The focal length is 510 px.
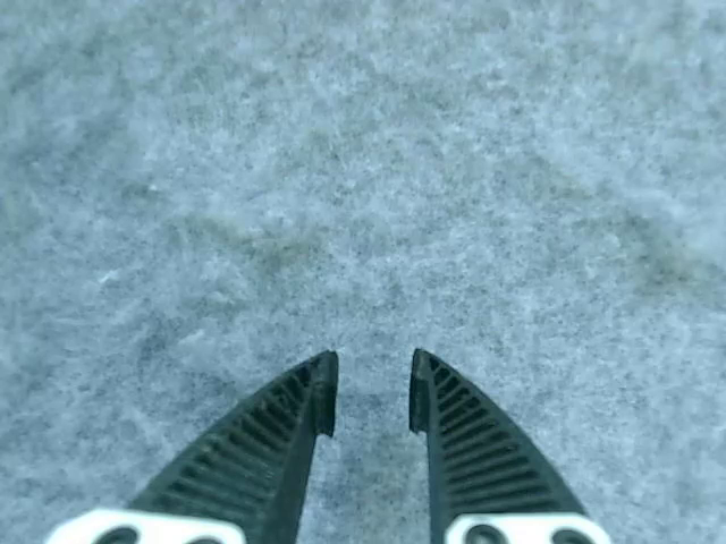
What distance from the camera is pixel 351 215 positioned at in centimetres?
14.1

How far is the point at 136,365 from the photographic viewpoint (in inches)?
5.43

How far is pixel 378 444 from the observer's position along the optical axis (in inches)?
5.24

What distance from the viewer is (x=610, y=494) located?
0.129 metres

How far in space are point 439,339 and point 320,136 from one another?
6.6cm

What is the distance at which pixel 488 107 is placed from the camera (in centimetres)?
14.4

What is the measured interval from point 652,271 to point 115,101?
0.515 feet

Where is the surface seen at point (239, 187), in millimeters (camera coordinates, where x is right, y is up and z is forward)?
(-38, 24, 143)

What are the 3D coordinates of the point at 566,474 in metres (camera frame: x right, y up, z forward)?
(0.048, -0.051, 0.130)

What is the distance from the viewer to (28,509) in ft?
0.438

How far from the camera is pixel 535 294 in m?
0.137

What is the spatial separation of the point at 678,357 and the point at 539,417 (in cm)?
4.0

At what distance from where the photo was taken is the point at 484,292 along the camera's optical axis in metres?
0.137

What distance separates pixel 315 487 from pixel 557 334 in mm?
74

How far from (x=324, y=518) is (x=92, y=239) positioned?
0.323ft

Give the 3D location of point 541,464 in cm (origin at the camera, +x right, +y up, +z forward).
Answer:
(2.8, -3.3, 8.8)

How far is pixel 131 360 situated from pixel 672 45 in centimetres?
17.3

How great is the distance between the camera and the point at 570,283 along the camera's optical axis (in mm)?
137
